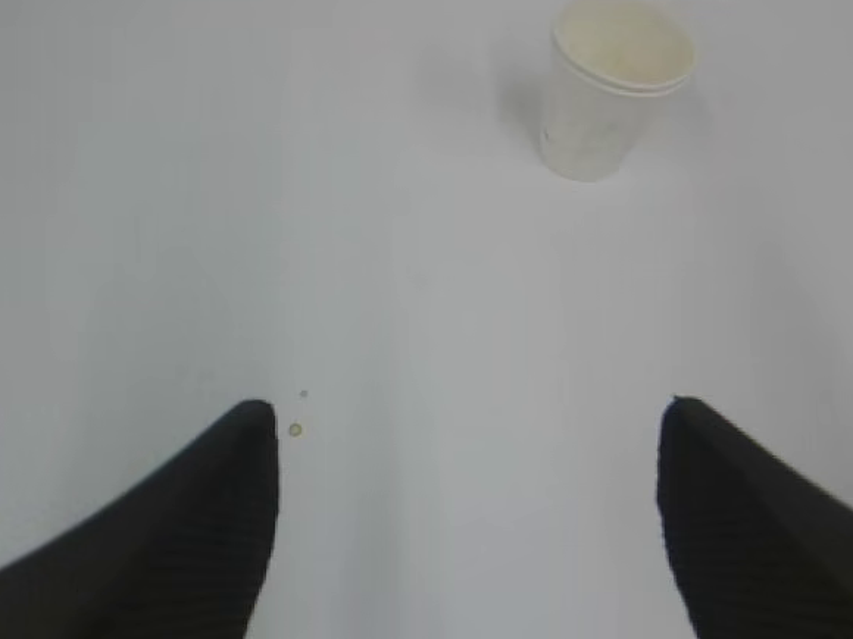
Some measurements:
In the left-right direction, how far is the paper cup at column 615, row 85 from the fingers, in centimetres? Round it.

Right by 8 cm

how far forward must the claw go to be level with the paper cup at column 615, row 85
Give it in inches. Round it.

11 in

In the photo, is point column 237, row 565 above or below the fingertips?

Below

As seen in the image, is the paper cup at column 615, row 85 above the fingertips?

Yes

